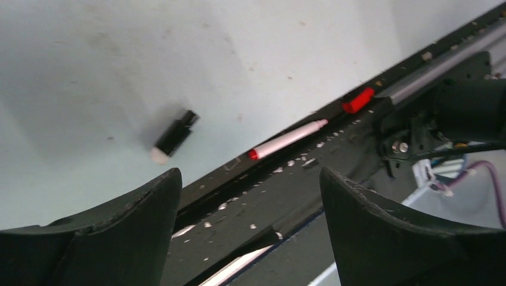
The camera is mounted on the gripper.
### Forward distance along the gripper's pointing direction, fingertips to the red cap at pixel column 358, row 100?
4.3 in.

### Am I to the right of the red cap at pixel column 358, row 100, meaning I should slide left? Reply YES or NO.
NO.

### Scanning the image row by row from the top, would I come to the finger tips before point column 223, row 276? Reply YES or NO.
YES.

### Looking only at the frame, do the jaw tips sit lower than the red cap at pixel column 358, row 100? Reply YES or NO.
YES.

